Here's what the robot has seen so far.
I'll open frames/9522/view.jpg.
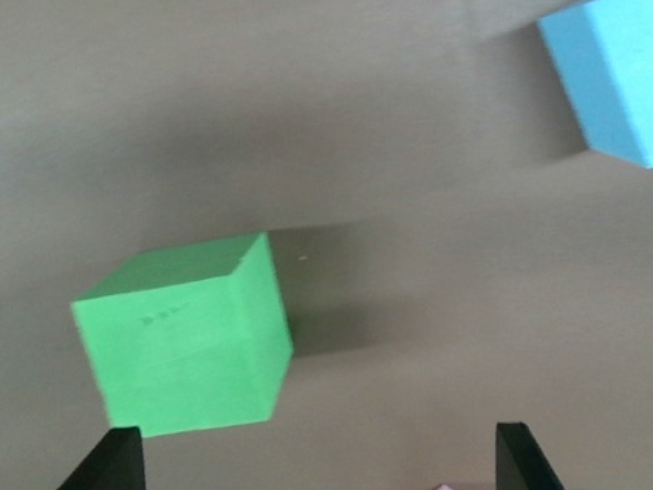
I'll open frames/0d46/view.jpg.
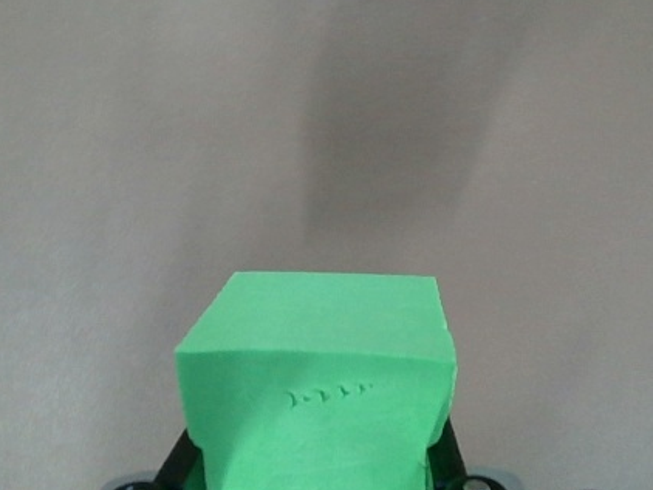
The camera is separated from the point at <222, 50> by twenty-three centimetres.
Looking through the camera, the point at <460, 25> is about twenty-three centimetres away.
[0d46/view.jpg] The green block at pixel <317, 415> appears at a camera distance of thirteen centimetres.
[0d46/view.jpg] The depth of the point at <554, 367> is thirty-one centimetres.
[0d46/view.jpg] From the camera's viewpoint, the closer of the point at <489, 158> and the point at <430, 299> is the point at <430, 299>.
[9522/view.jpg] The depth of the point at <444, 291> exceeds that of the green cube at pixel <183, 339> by four centimetres.
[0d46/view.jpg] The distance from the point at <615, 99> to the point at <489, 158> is six centimetres.
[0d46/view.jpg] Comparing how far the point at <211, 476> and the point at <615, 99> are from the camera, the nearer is the point at <211, 476>.
